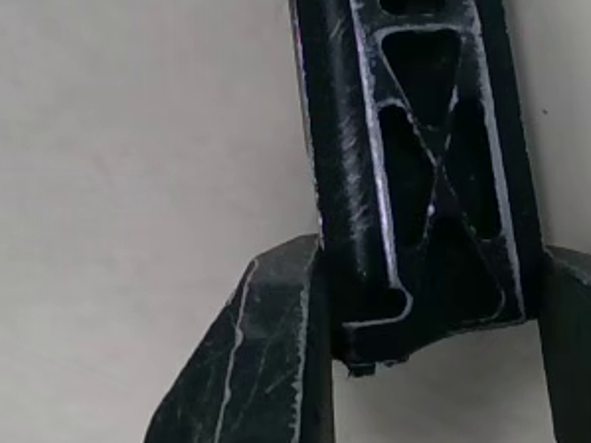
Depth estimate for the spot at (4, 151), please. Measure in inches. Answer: 4.3 in
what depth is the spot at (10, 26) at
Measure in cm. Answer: 11.0 cm
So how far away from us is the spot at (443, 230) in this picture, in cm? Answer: 8.9 cm
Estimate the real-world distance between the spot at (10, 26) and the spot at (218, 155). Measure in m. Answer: 0.034 m
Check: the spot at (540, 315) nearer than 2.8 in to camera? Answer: no
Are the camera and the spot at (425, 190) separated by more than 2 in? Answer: yes
